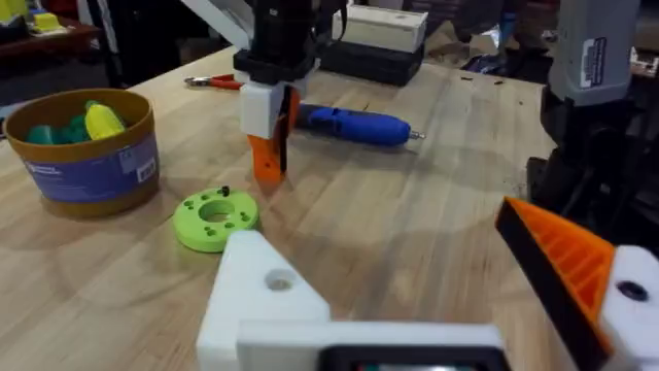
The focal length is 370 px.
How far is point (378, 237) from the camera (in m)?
0.414
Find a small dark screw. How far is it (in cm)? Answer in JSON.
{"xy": [632, 290], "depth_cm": 14.1}
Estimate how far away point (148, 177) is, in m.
0.425
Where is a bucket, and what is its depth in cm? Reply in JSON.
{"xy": [95, 175], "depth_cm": 37.3}
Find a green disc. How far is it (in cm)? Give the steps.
Location: (213, 214)
Opposite edges: (182, 242), (245, 192)
Size in pixels = sqrt((245 - 182)^2 + (242 - 192)^2) = 80 px
Real size: about 8.7 cm
Distance from the camera = focal length * real size / size in pixels = 370 * 8.7 / 80 = 40.2 cm
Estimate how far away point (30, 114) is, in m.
0.409
